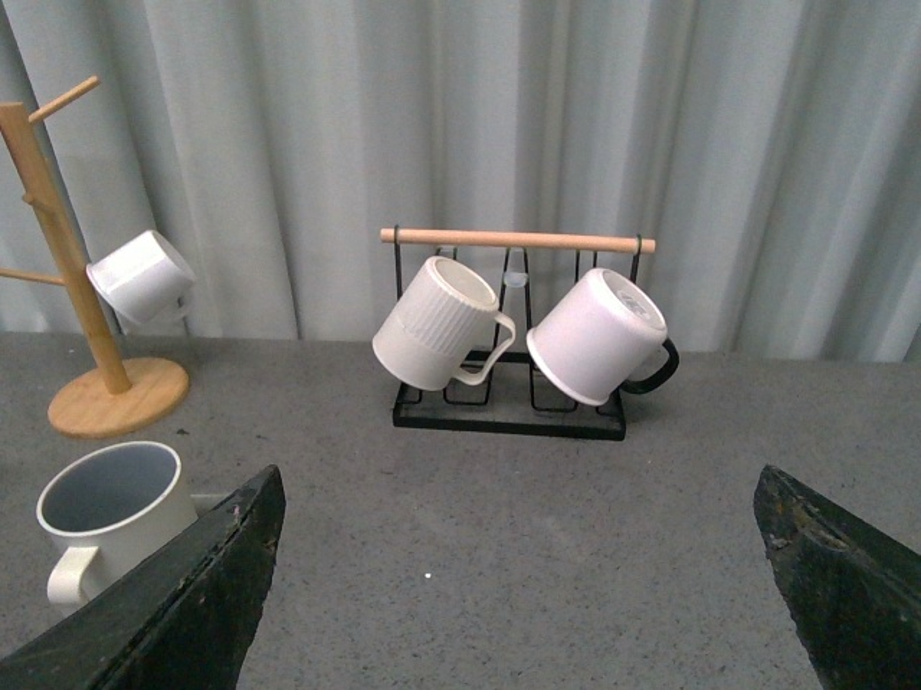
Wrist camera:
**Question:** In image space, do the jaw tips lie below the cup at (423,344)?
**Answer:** yes

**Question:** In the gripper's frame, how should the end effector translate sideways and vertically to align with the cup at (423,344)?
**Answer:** 4.2cm left, then 17.0cm down

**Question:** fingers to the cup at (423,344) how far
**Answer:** ~39.2cm

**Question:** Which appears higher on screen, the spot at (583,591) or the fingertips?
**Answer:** the fingertips

